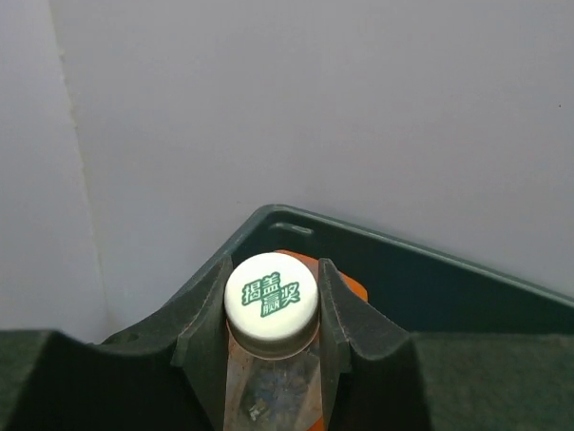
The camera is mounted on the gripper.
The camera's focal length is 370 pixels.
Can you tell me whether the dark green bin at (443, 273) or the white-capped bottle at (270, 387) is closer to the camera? The white-capped bottle.
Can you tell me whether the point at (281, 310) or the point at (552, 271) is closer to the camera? The point at (281, 310).
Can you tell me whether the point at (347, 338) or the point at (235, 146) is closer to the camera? The point at (347, 338).
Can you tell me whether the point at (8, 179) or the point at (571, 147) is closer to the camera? The point at (571, 147).
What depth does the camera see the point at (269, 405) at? About 4.7 inches.
